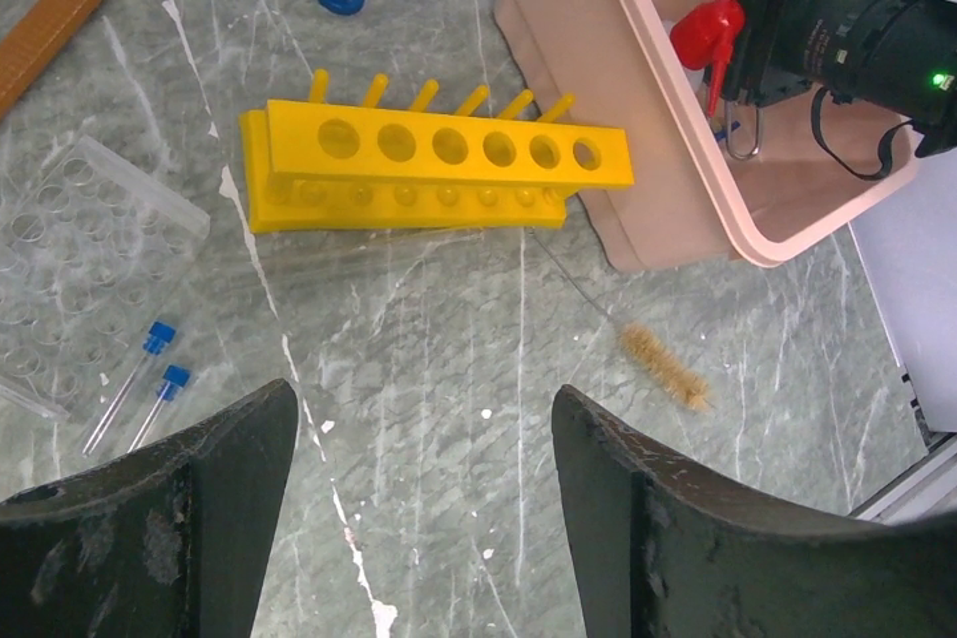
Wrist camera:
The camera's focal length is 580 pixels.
To bring the bristle brush at <663, 367> to the horizontal middle of the image, push it to the left.
Horizontal move in the image needed to bring the bristle brush at <663, 367> to the yellow tube rack at <443, 160>: left.
the on-screen vertical direction for getting the yellow tube rack at <443, 160> to the bristle brush at <663, 367> is down
